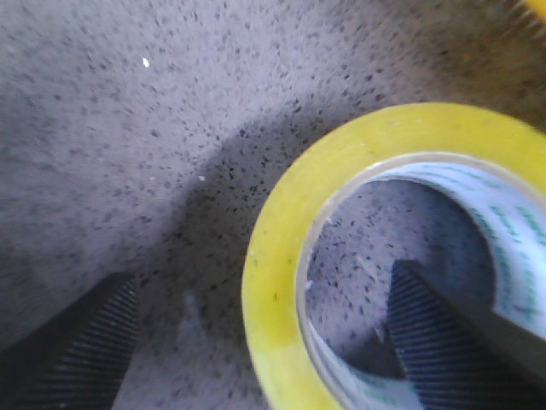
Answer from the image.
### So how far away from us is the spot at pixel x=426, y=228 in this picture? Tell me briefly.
The spot at pixel x=426, y=228 is at a depth of 172 millimetres.

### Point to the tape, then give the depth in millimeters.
x=281, y=282, 117 millimetres

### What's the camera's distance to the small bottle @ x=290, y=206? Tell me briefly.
The camera can't see the small bottle from here.

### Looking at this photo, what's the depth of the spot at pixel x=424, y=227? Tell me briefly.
Looking through the camera, the spot at pixel x=424, y=227 is about 172 millimetres away.

